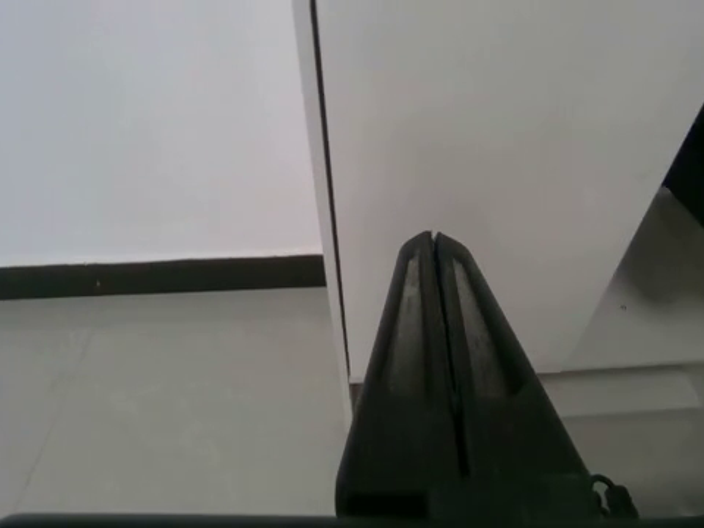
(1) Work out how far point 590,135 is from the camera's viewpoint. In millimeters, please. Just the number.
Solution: 340
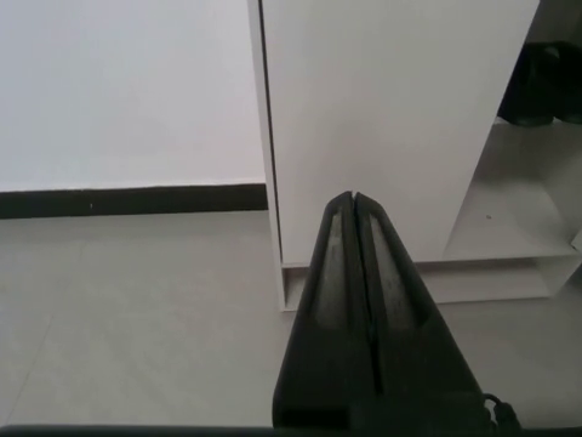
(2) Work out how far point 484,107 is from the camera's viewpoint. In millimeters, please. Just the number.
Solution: 458
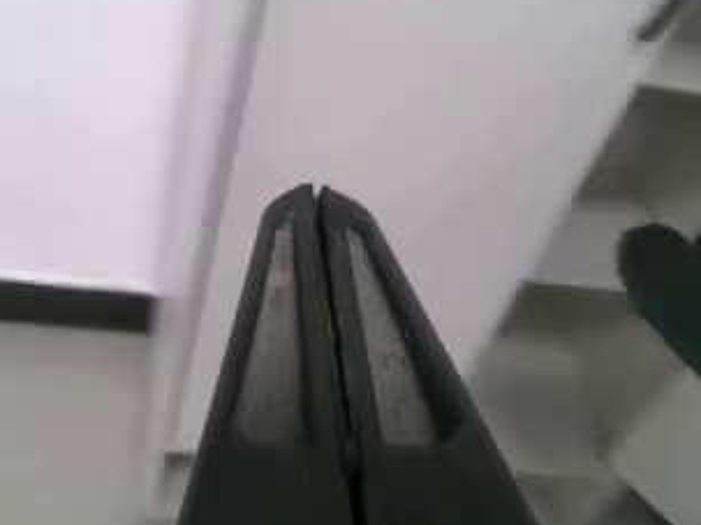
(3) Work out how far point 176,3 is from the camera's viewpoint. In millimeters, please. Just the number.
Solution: 752
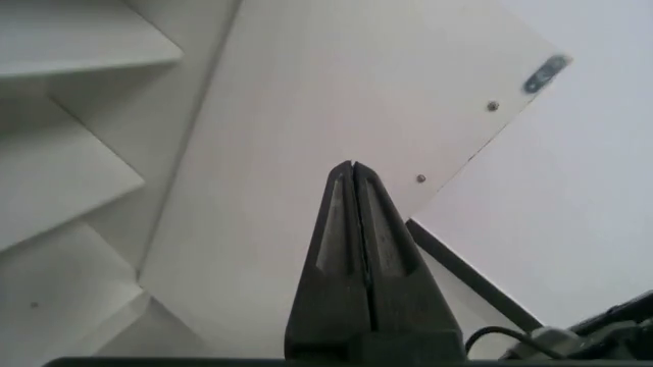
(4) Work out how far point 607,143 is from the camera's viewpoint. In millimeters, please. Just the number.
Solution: 594
